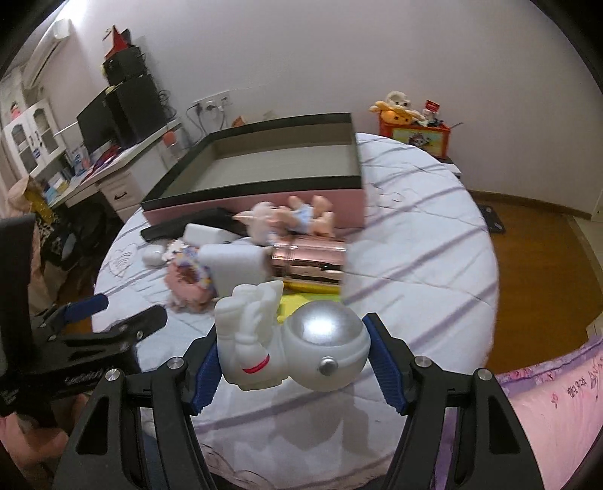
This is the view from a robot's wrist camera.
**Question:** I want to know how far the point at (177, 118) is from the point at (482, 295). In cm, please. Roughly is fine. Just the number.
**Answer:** 157

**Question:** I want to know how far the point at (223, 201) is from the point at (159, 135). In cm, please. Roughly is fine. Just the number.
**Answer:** 117

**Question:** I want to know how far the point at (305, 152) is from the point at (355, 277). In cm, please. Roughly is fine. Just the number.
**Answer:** 27

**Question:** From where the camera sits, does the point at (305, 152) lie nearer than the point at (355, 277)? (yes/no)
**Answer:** no

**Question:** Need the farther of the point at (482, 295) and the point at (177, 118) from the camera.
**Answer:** point at (177, 118)

